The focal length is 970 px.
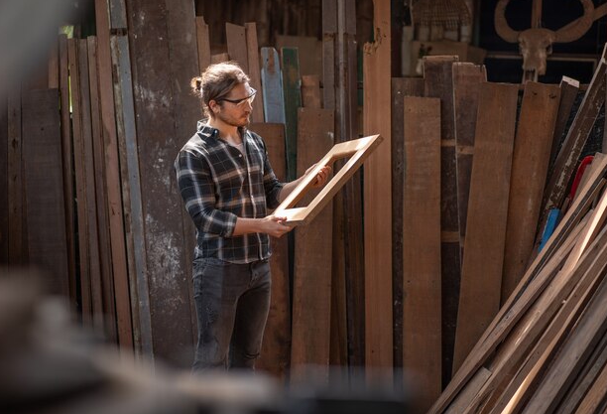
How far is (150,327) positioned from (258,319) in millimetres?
1278

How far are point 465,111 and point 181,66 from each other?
1550 mm

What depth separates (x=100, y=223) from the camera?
5568mm

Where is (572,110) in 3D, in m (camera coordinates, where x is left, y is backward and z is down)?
(-1.41, -5.11, -0.51)

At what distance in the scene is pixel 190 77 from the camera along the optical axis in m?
5.29

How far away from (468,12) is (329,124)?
3.96 m

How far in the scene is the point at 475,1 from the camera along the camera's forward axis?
31.1 ft

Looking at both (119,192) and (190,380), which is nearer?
(190,380)

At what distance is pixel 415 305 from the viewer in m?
5.28

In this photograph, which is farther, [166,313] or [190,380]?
[166,313]

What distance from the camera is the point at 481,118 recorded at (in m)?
5.08

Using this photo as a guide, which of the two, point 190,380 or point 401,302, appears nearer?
point 190,380

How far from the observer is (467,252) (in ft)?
16.9

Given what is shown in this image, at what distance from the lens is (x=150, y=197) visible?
5319 millimetres

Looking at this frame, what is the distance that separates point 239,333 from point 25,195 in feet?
6.45

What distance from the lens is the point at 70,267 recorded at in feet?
18.8

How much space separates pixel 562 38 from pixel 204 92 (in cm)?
542

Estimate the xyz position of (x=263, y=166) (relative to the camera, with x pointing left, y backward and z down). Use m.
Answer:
(0.18, -4.46, -0.19)

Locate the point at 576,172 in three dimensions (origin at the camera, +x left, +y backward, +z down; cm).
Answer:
(-142, -505, -18)

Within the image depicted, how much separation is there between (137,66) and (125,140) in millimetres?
413

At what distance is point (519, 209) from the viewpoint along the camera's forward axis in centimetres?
512
